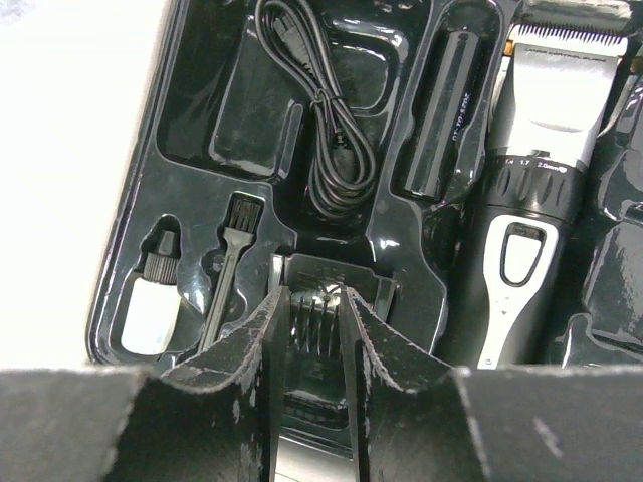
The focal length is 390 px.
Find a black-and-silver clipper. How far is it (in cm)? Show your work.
Pixel: (553, 99)
Opposite edges: (483, 187), (577, 210)
Size in pixels = sqrt((577 - 483)^2 + (210 - 187)^2) = 97 px
Actual size ≈ 3.4 cm
Depth = focal length * actual size / size in pixels = 390 * 3.4 / 97 = 13.7 cm
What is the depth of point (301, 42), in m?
0.183
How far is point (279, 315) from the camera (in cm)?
12.0
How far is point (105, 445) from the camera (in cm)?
3.1
